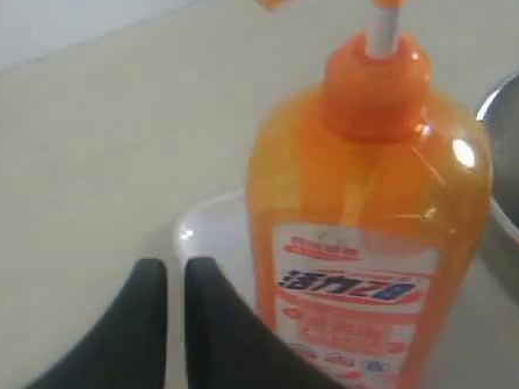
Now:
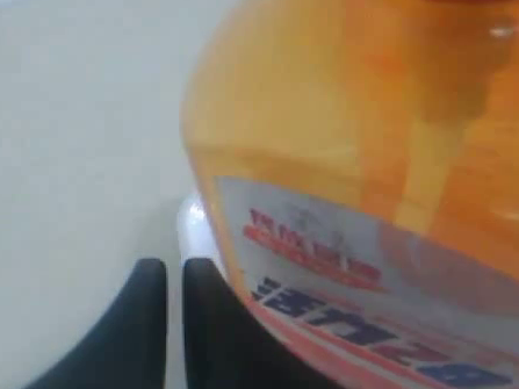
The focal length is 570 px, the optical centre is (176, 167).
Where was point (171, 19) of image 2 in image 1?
[144, 77]
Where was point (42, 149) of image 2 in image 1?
[58, 188]
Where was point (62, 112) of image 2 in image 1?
[68, 157]
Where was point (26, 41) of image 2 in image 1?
[25, 99]
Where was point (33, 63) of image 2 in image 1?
[35, 118]
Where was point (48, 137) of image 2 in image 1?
[61, 179]
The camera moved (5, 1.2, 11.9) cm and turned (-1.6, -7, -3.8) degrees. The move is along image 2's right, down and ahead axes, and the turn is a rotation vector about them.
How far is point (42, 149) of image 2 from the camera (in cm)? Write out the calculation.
Match in image 1: (58, 188)
Lens distortion: small
With the camera's turn undone = (58, 188) rotated by (1.6, 7, 3.8) degrees = (129, 166)
Disparity in x = 129 - 42 = 87 px
Pixels from centre = 129 - 176 = -47 px
Depth = (focal length * move right - pixels from centre * move ahead) / disparity = (570 * 5 - (-47) * 11.9) / 87 = (2850 - (-559.3)) / 87 = 3409.3 / 87 = 39.2 cm
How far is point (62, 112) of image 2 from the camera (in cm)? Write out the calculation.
Match in image 1: (68, 157)
Lens distortion: small
With the camera's turn undone = (68, 157) rotated by (1.6, 7, 3.8) degrees = (140, 137)
Disparity in x = 140 - 62 = 78 px
Pixels from centre = 140 - 176 = -36 px
Depth = (focal length * move right - pixels from centre * move ahead) / disparity = (570 * 5 - (-36) * 11.9) / 78 = (2850 - (-428.4)) / 78 = 3278.4 / 78 = 42.0 cm
